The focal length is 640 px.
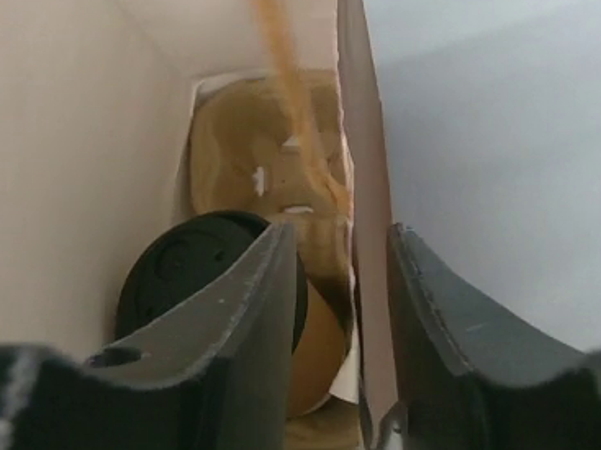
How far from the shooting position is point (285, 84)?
38.4 centimetres

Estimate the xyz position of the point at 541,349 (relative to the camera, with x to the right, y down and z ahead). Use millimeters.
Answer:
(29, 15, 78)

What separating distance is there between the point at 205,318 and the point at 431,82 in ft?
1.16

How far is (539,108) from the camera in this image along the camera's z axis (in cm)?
39.9

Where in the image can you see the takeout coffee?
(203, 279)

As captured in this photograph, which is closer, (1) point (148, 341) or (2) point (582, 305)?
(1) point (148, 341)

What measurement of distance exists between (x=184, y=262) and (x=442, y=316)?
0.656 feet

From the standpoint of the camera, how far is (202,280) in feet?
0.89

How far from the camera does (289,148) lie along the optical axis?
1.330 ft

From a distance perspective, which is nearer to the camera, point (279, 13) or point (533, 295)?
point (279, 13)

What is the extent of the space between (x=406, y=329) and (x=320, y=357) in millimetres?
199

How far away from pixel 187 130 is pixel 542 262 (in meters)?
0.23

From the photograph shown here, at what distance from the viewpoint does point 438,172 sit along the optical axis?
40.0 cm

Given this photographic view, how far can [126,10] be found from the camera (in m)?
0.30

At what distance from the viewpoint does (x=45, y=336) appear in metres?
0.28

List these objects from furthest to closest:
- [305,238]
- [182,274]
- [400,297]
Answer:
[305,238] → [182,274] → [400,297]

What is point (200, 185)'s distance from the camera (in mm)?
383

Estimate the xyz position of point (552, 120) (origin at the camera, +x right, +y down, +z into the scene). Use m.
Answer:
(0.162, -0.067, 0.396)
